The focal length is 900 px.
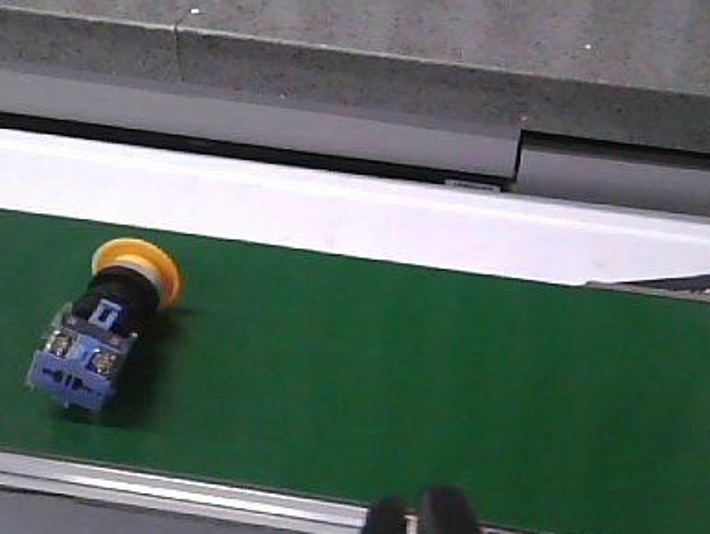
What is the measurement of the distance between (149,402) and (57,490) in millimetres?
48

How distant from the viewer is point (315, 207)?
2.023ft

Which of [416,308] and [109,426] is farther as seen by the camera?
[416,308]

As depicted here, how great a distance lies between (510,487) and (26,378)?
20.5 cm

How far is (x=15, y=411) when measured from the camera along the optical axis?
1.218ft

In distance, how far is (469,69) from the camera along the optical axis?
0.575m

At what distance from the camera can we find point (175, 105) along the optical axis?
64.3 centimetres

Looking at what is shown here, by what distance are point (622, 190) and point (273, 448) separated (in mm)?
363

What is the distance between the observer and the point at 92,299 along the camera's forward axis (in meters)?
0.374

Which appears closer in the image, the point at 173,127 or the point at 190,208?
the point at 190,208

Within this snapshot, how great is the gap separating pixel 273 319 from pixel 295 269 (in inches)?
1.48

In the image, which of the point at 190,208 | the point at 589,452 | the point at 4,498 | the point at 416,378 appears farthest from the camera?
the point at 190,208

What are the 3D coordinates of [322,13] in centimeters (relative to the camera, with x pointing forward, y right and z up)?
(62.8, -2.1, 17.1)

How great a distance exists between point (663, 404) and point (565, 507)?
0.075m

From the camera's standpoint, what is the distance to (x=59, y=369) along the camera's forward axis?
35.7 cm

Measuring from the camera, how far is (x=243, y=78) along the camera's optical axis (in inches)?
24.01

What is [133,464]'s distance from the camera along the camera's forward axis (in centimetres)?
35.3

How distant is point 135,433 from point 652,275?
13.61 inches

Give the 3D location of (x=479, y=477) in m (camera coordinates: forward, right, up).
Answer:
(0.349, 0.049, -0.082)

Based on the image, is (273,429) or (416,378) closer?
(273,429)

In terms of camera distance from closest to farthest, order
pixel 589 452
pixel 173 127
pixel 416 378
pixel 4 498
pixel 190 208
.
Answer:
1. pixel 589 452
2. pixel 416 378
3. pixel 4 498
4. pixel 190 208
5. pixel 173 127

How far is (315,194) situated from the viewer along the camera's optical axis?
0.628 meters

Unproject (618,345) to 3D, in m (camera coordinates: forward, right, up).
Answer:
(0.409, 0.121, -0.036)
